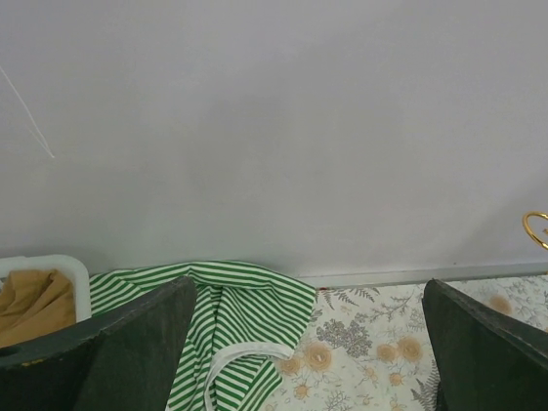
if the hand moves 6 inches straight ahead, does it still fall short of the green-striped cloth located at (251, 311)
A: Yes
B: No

A

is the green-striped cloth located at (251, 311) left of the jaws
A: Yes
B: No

A

